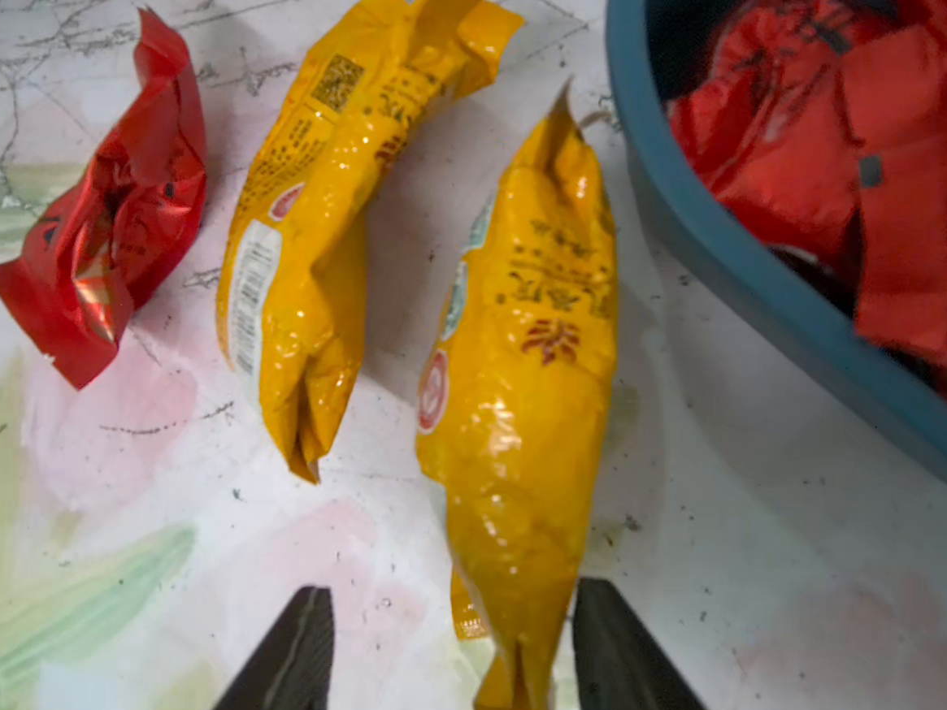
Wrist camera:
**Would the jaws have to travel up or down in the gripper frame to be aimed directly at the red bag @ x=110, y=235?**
In the tool frame, the vertical direction toward the red bag @ x=110, y=235 is up.

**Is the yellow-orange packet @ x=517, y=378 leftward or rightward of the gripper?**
That's right.

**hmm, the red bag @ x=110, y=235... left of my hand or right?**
I'd say left.

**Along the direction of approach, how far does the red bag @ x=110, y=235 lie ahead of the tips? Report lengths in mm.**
That'd be 78 mm.

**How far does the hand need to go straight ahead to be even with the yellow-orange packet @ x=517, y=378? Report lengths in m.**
Approx. 0.018 m.

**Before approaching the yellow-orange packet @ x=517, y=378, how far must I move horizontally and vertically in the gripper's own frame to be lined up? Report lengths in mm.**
It's 12 mm right and 34 mm up in the gripper's frame.

